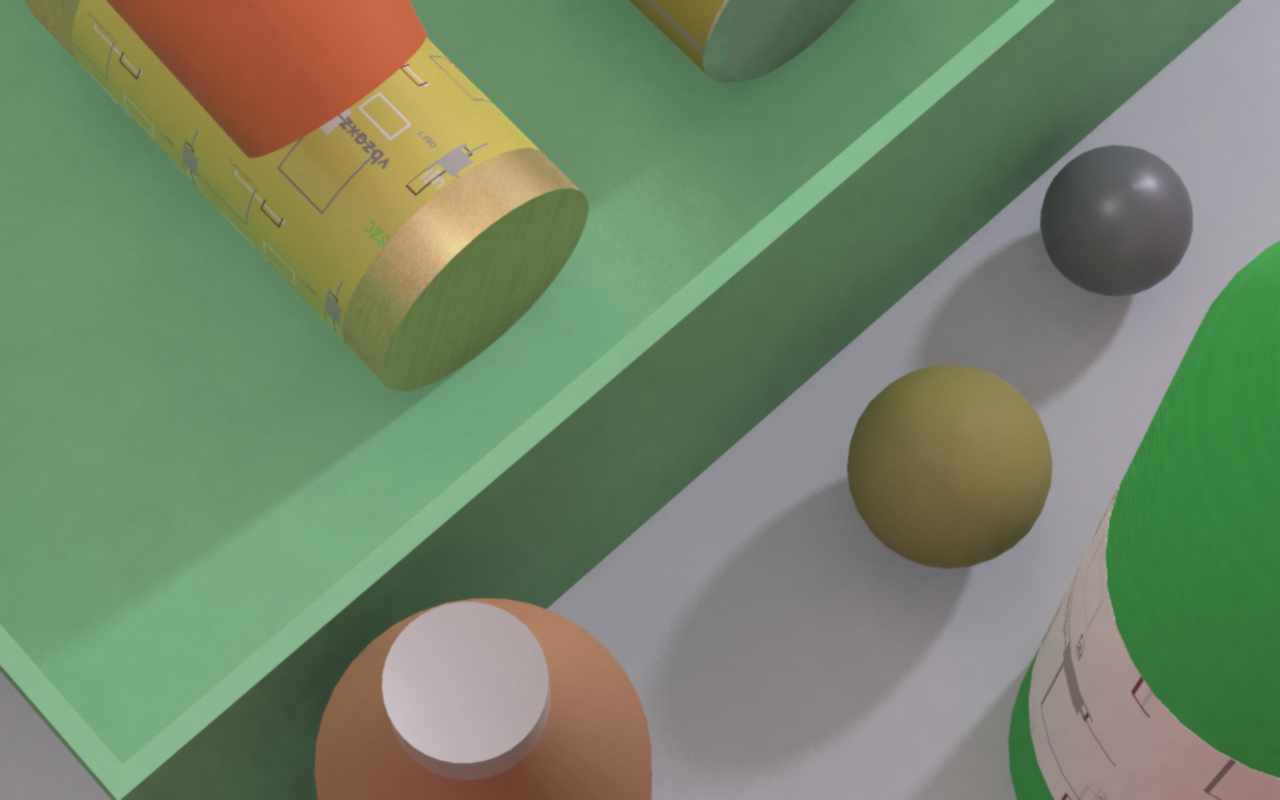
Input: From the camera, how far is the bottle at pixel (484, 712)?
Output: 49.1 cm
Input: Quick one: the ball at pixel (1116, 220) or pixel (496, 510), which is farther out from the camera?
Output: the ball at pixel (1116, 220)
Input: What depth does the camera see pixel (94, 472) at?
Output: 71.4 cm
Input: Taking 90 cm as the threshold, is pixel (319, 479) beyond it from the camera?
Output: no
Input: Could you estimate how far pixel (737, 31) is from the camera?
Output: 70.5 cm
Input: Depth estimate for pixel (787, 331), please.
Output: 67.5 cm
Input: Using depth, how far is pixel (94, 472) from the ball at pixel (1116, 220)?
Output: 27.3 cm
